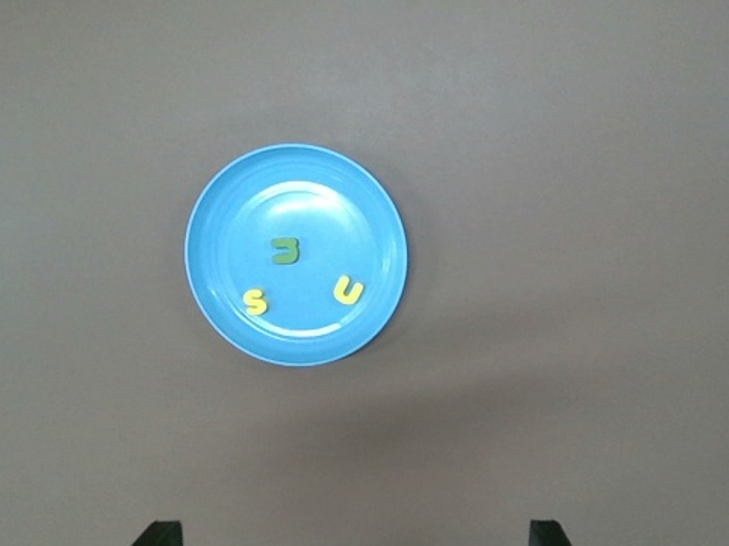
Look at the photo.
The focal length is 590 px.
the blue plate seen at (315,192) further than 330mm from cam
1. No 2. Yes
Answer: 2
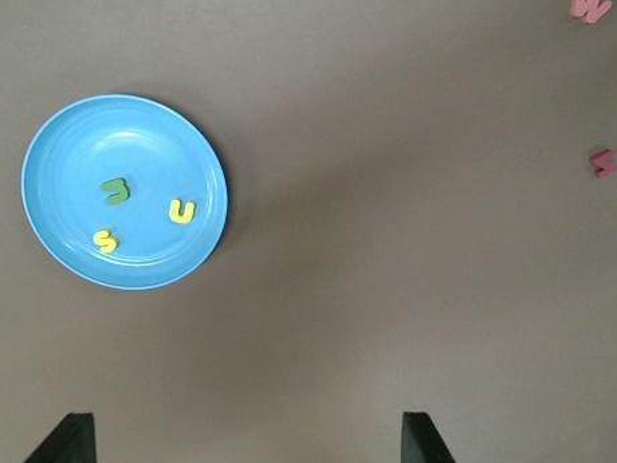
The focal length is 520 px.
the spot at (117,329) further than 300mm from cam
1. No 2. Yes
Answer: 2
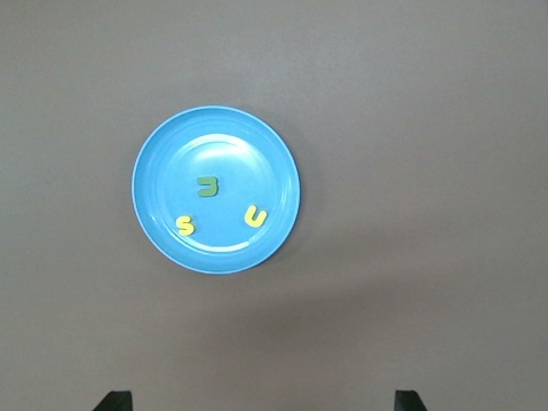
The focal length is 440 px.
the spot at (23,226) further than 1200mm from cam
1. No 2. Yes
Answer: 1
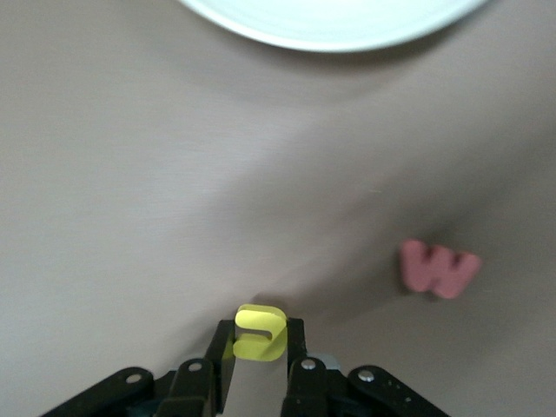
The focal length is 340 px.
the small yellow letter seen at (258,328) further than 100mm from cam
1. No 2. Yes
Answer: 2
